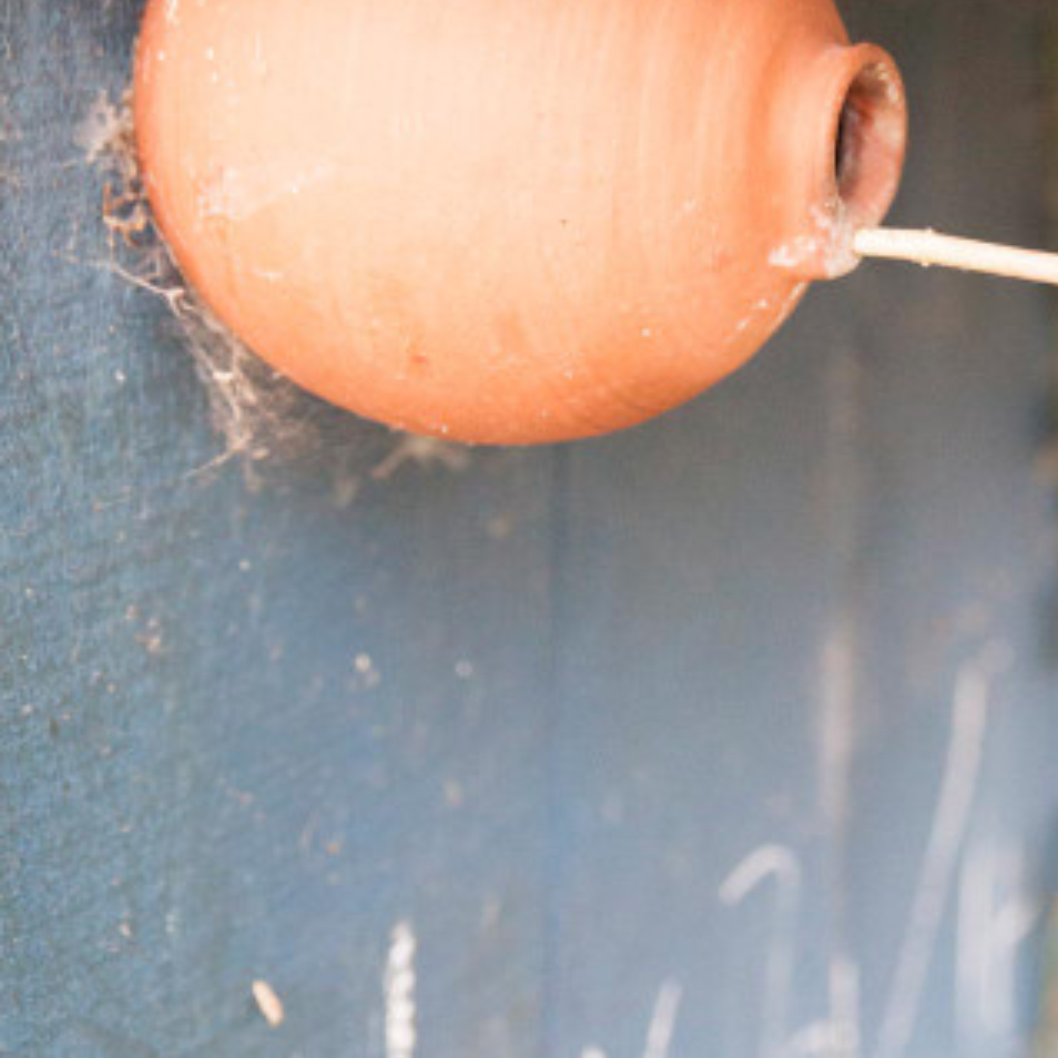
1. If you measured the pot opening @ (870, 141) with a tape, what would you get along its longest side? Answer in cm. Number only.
4.5
